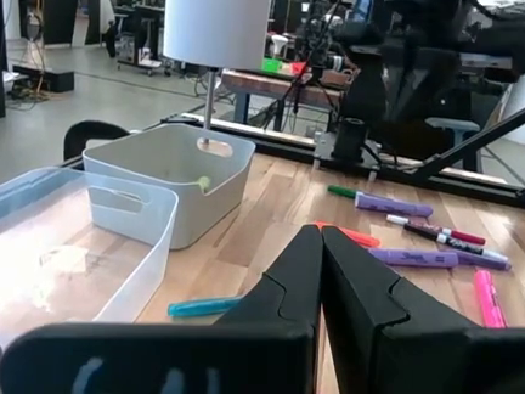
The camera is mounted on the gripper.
If the gripper and the blue marker at column 212, row 307 were listed in the camera's left-to-right order, would the blue marker at column 212, row 307 come first? Answer: yes
On a mirror-reversed display of this view, which side of the blue marker at column 212, row 307 would the pink marker at column 483, row 279 show up on, left or right? Answer: left
